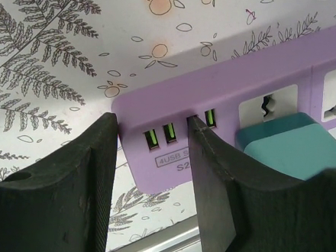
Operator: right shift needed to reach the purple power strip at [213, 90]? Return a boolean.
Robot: True
